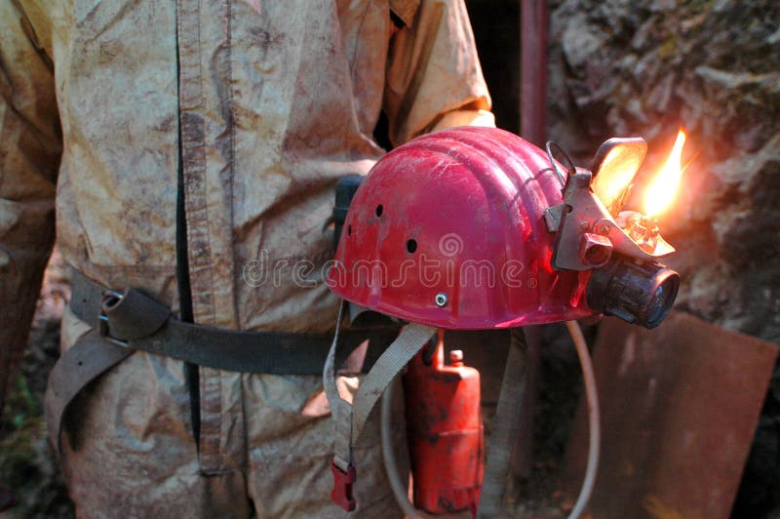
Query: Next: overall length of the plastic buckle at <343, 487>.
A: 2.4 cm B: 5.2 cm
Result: B
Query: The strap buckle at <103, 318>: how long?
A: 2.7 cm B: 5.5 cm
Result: B
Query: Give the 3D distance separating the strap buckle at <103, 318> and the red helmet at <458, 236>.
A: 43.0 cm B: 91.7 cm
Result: A
